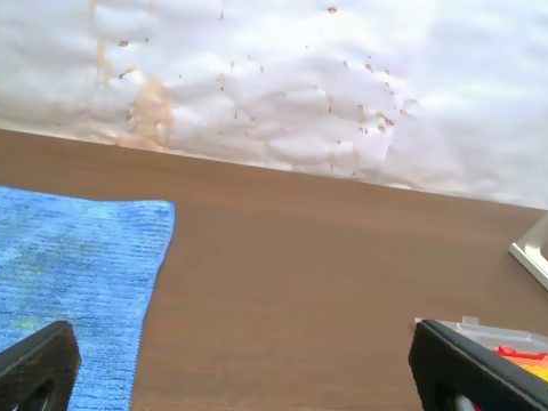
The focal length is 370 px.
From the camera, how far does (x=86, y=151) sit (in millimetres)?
544

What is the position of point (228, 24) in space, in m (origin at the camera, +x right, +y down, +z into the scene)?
(-0.065, -0.260, 0.527)

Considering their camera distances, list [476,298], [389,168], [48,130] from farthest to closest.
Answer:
1. [389,168]
2. [48,130]
3. [476,298]

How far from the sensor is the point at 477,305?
420 millimetres

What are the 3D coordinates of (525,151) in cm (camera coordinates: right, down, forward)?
(42.1, -9.1, 66.8)

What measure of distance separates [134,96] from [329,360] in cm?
46.6

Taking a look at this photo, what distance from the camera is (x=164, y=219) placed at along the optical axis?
42.3 centimetres

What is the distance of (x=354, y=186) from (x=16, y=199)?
1.599ft

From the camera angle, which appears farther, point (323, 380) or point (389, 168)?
point (389, 168)

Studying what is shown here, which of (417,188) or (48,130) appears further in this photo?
(417,188)

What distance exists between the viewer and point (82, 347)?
0.262 m

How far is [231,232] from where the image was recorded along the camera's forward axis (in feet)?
1.440

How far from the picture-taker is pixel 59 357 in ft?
0.282

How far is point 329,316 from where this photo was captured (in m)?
0.355

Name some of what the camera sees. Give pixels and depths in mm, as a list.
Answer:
- white sheet (336, 93): 587 mm

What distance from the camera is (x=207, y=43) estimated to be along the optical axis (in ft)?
1.757

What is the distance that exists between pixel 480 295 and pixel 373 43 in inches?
14.52

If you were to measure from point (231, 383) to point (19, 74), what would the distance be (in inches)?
21.49
